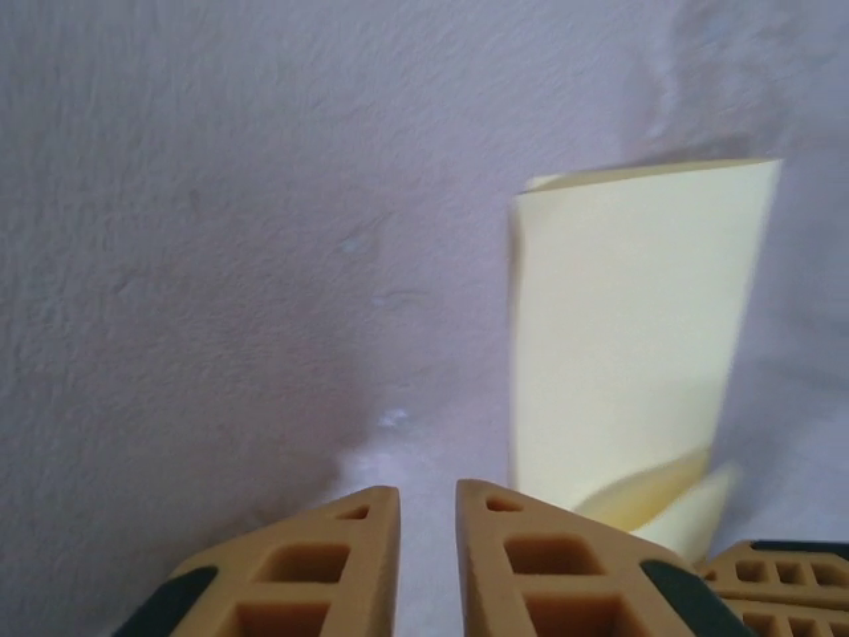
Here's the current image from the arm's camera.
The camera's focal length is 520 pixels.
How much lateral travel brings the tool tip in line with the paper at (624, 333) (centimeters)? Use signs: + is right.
5.5
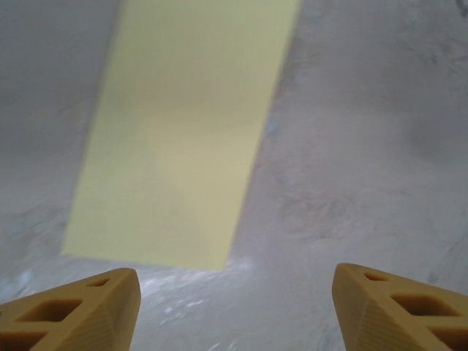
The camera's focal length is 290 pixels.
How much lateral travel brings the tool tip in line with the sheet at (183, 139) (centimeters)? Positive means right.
-3.1
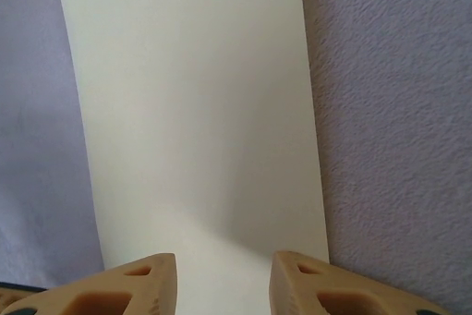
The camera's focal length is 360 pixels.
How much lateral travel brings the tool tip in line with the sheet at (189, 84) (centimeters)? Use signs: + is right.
-1.0
